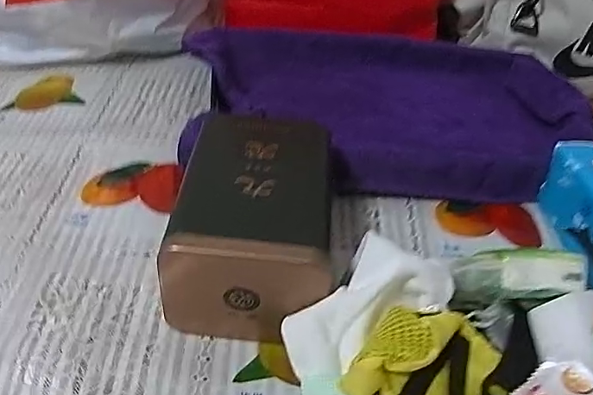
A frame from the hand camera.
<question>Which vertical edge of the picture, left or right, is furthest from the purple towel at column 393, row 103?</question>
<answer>left</answer>
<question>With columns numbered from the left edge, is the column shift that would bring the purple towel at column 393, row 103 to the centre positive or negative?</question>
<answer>negative</answer>
